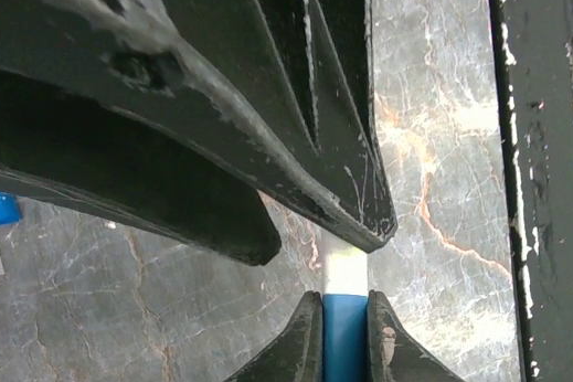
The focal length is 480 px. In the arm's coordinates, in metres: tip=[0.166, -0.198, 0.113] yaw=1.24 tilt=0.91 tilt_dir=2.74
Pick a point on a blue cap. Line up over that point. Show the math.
Blue cap: at (2, 216)
Going straight down, the gripper lands at: (346, 302)
Error right in the image ≈ -0.154 m
Error up in the image ≈ 0.034 m
Image right, in the arm's axes = (cos(yaw), sin(yaw)) = (cos(1.24), sin(1.24)) = (0.325, 0.946)
Image up, in the arm's axes = (-sin(yaw), cos(yaw)) = (-0.946, 0.325)
Move = error right × image right + error up × image up = -0.154 × (0.325, 0.946) + 0.034 × (-0.946, 0.325) = (-0.082, -0.135) m
Goal = tip + move = (0.166, -0.198) + (-0.082, -0.135) = (0.084, -0.333) m
Distance to move = √((-0.082)² + (-0.135)²) = 0.158 m
Already lined up (within 0.02 m)? 0.158 ≥ 0.02, so no
